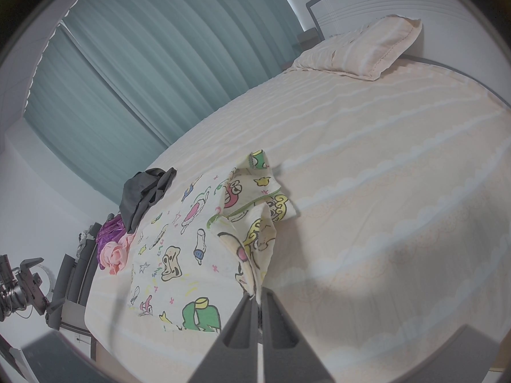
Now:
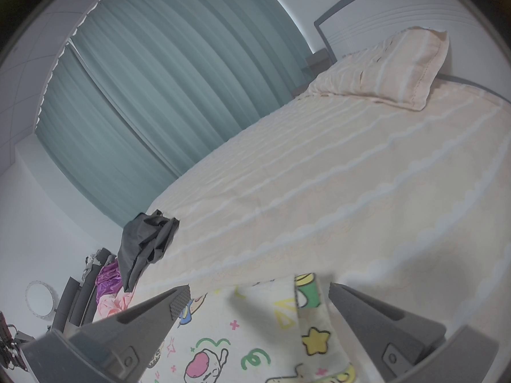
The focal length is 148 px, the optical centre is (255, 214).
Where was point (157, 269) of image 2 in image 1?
[158, 205]
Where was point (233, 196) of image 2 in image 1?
[221, 143]
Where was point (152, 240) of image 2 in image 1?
[153, 188]
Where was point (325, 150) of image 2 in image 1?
[290, 108]
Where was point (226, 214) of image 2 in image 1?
[216, 154]
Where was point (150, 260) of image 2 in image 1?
[152, 202]
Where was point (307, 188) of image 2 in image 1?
[272, 129]
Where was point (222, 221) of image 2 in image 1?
[213, 159]
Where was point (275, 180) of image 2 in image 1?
[252, 129]
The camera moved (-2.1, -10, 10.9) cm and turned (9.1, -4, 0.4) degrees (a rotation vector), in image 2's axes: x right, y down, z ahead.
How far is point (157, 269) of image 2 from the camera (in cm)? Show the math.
Same point in image 1: (158, 205)
Lens distortion: too large to triangulate
Depth ≈ 32.8 cm
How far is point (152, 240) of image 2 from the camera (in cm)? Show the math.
Same point in image 1: (153, 188)
Lens distortion: too large to triangulate
Depth ≈ 41.9 cm
